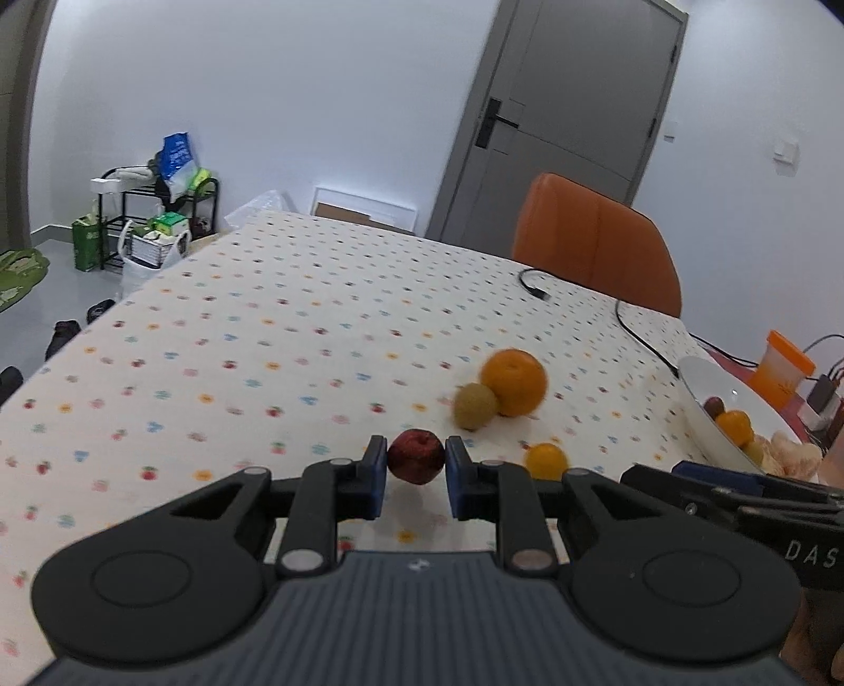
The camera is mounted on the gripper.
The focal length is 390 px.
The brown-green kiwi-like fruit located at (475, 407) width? Around 2.6 centimetres, I'd say.
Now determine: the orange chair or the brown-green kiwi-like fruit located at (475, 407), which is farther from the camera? The orange chair is further away.
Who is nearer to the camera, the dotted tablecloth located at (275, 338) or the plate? That would be the dotted tablecloth.
